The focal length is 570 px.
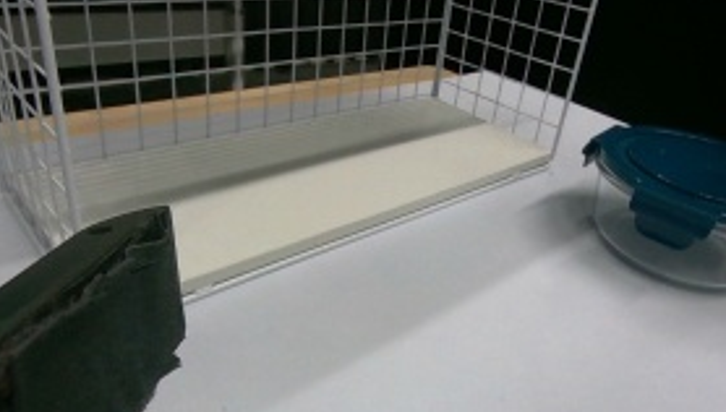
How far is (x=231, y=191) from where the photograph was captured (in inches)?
15.30

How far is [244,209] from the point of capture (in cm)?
36.9

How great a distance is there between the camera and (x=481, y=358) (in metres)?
0.292

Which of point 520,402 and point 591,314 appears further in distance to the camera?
point 591,314

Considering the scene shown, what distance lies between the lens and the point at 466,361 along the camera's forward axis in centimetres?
28.9

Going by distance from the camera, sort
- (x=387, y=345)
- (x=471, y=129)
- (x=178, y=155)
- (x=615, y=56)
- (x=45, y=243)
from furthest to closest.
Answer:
(x=615, y=56) > (x=471, y=129) > (x=178, y=155) > (x=45, y=243) > (x=387, y=345)

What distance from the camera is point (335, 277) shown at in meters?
0.341

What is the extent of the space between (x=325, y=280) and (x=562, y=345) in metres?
0.140

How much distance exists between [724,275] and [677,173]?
86 millimetres

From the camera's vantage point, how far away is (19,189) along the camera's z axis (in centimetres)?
36.5

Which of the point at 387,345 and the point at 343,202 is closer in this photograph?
the point at 387,345

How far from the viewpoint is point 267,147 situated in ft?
1.489

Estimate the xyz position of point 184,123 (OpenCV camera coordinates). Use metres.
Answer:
(-0.151, -0.070, 0.495)

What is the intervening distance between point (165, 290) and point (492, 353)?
0.241m

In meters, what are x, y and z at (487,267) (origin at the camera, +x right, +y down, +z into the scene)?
(0.082, 0.040, 0.366)

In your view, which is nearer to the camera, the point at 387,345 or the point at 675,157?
the point at 387,345

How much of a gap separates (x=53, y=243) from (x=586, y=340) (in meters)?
0.300

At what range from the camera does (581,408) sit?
26.7 centimetres

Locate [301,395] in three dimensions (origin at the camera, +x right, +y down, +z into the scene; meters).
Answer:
(-0.028, 0.087, 0.262)

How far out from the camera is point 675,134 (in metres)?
0.420

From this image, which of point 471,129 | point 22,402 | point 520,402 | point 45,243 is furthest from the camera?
point 471,129

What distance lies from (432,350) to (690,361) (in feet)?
0.486

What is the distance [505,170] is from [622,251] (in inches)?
4.68
